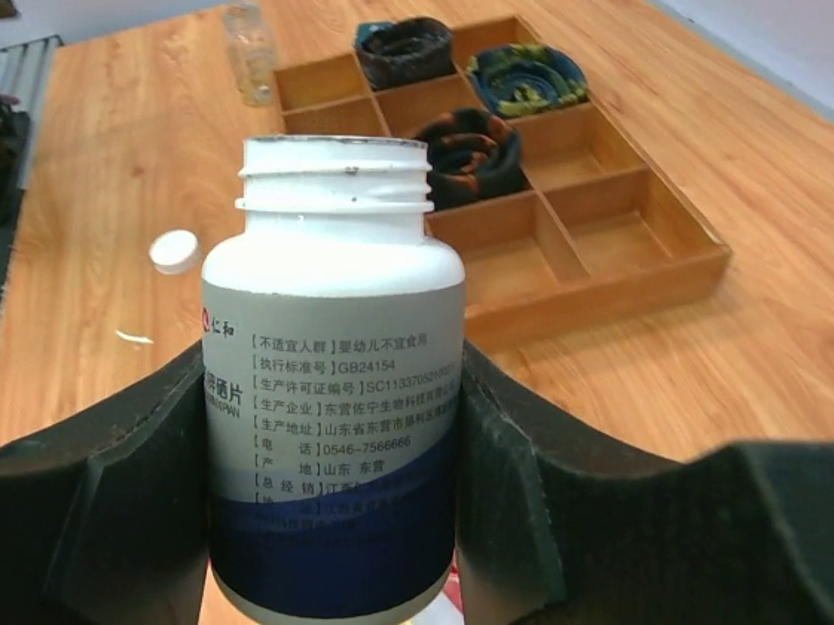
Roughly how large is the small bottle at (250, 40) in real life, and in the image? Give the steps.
Physical size: about 10.2 cm
Edge pixels: (244, 0), (260, 104)
Size in pixels = sqrt((260 - 244)^2 + (104 - 0)^2) = 105 px
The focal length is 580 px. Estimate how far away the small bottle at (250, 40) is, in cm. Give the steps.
Depth = focal length * physical size / size in pixels = 580 * 10.2 / 105 = 56.3 cm
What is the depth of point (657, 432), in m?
0.330
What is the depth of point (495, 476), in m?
0.080
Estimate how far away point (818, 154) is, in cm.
46.1
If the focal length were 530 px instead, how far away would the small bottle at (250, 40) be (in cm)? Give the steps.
Depth = focal length * physical size / size in pixels = 530 * 10.2 / 105 = 51.5 cm
